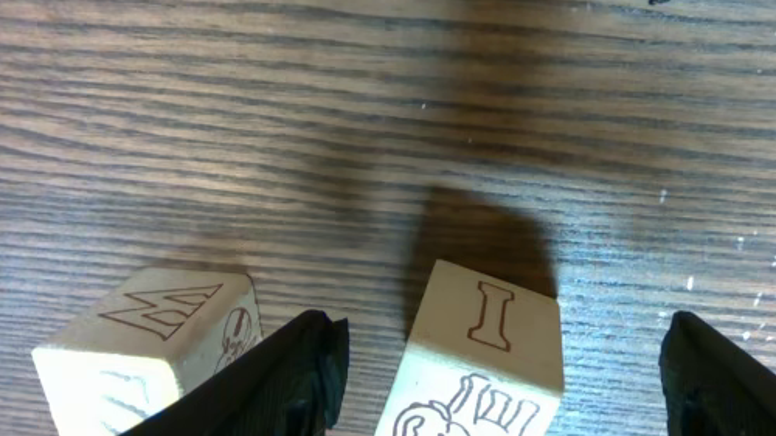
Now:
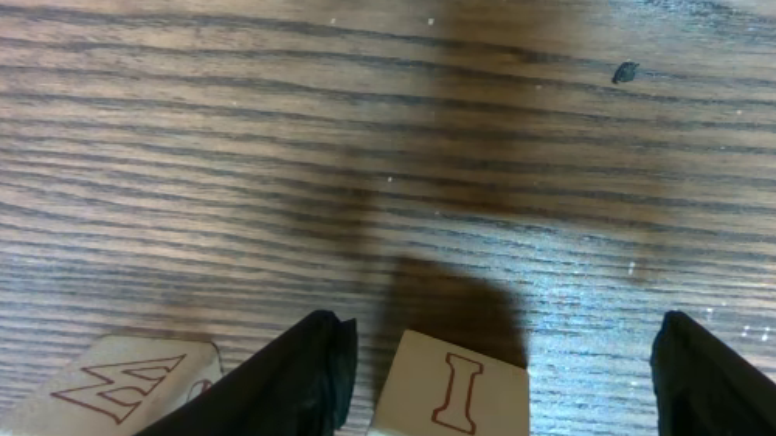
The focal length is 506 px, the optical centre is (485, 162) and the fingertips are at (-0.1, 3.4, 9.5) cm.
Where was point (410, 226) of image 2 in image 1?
[442, 155]
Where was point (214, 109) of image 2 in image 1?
[250, 36]
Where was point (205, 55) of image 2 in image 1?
out of view
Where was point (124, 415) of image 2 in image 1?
[169, 333]
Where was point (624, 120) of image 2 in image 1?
[660, 43]
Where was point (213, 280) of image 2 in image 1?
[248, 211]
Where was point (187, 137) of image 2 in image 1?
[222, 66]
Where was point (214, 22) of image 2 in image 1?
out of view
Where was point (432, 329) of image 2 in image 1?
[464, 259]
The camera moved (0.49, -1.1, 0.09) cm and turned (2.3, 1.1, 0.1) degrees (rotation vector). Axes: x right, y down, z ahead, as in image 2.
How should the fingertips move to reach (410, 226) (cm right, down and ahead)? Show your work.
In image 1: (442, 155)
Lens distortion: small
With the camera's turn undone = (442, 155) rotated by (-2.3, -1.1, -0.1) degrees = (432, 175)
Shift in y = 175 - 226 = -51 px
Pixels from centre = 175 - 162 = 13 px
Depth = (focal length * move down - pixels from centre * move ahead) / shift = (506 * (-1.1) - 13 * 0.09) / (-51) = (-556.6 - 1.17) / (-51) = -557.77 / (-51) = 10.9 cm
Right of the camera = (x - centre x) * depth / focal length = (410 - 485) * 10.9 / 506 = -1.6 cm
Down from the camera = (y - centre y) * depth / focal length = (226 - 162) * 10.9 / 506 = 1.4 cm
From the fingertips = (right, down, depth) - fingertips = (-1.6, 1.4, 10.9) - (-0.1, 3.4, 9.5) = (-1.5, -2.0, 1.4) cm
Is that point where the fingertips would close? no
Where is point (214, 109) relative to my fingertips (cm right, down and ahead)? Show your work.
In image 1: (250, 36)
Lens distortion: small
With the camera's turn undone = (250, 36) rotated by (-2.3, -1.1, -0.1) degrees = (240, 57)
Shift in y = 57 - 109 = -52 px
Pixels from centre = 57 - 162 = -105 px
Depth = (focal length * move down - pixels from centre * move ahead) / shift = (506 * (-1.1) - (-105) * 0.09) / (-52) = (-556.6 - (-9.45)) / (-52) = -547.15 / (-52) = 10.5 cm
Right of the camera = (x - centre x) * depth / focal length = (214 - 485) * 10.5 / 506 = -5.6 cm
Down from the camera = (y - centre y) * depth / focal length = (109 - 162) * 10.5 / 506 = -1.1 cm
From the fingertips = (right, down, depth) - fingertips = (-5.6, -1.1, 10.5) - (-0.1, 3.4, 9.5) = (-5.5, -4.5, 1.0) cm
Is that point where the fingertips would close? no
